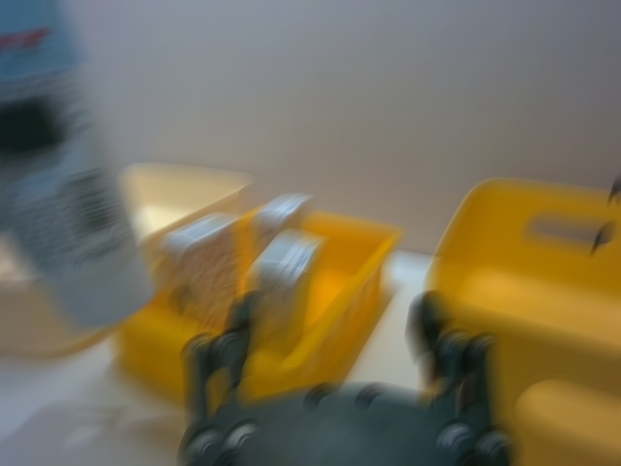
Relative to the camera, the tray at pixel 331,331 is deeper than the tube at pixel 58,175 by 11.0 cm.
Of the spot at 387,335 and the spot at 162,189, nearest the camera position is the spot at 387,335.
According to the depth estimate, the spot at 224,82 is 53.5 cm from the camera.
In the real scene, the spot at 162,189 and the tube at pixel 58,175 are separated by 49.3 cm, point to point.
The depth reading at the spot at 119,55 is 59.1 cm.
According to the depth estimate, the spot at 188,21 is 52.2 cm from the camera.
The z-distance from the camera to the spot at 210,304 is 32.9 cm.
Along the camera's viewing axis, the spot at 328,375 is 30.6 cm out.
